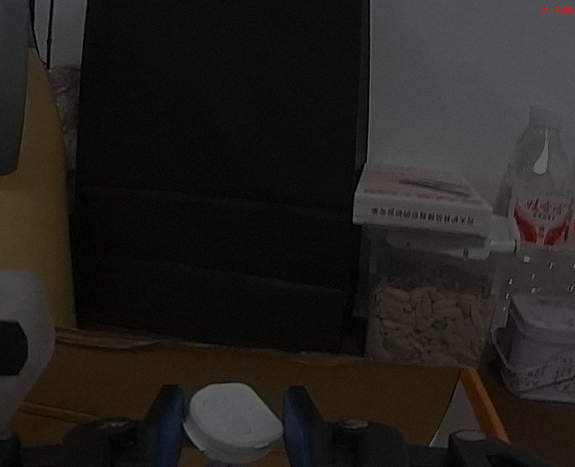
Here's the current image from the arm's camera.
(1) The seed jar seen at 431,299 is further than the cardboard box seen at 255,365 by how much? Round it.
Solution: 10cm
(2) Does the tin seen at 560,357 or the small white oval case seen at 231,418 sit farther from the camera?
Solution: The tin
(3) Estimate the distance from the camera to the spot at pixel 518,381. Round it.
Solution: 39cm
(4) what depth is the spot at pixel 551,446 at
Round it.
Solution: 33cm
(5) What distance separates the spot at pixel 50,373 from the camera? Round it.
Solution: 32cm
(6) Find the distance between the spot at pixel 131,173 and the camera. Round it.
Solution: 46cm
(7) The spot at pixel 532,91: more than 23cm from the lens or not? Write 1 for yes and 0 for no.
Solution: 1
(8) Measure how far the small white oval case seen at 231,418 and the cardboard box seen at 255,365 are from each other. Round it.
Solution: 17cm
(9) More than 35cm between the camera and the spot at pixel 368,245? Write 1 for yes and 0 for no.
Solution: 1
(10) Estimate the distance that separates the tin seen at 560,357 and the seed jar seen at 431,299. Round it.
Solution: 12cm
